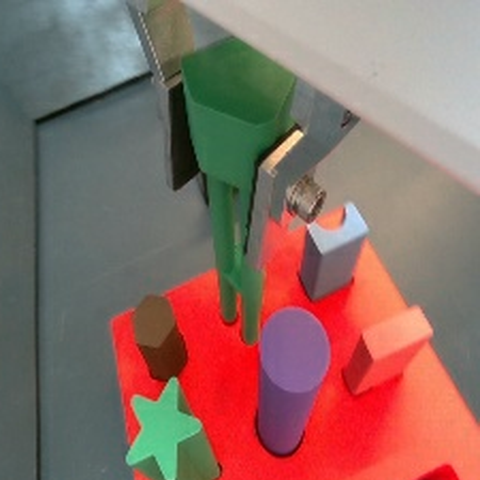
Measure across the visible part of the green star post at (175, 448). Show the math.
Actual size ≈ 3.3 cm
Edge pixels: (136, 468), (205, 434)
Apparent size = sqrt((205 - 136)^2 + (468 - 434)^2) = 77 px
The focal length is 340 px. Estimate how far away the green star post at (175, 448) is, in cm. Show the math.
Distance from the camera = focal length * actual size / apparent size = 340 * 3.3 / 77 = 14.6 cm
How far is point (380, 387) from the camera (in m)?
0.24
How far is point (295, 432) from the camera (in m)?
0.20
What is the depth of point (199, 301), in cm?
29.0
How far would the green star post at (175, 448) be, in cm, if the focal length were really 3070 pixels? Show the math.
Distance from the camera = focal length * actual size / apparent size = 3070 * 3.3 / 77 = 131.6 cm
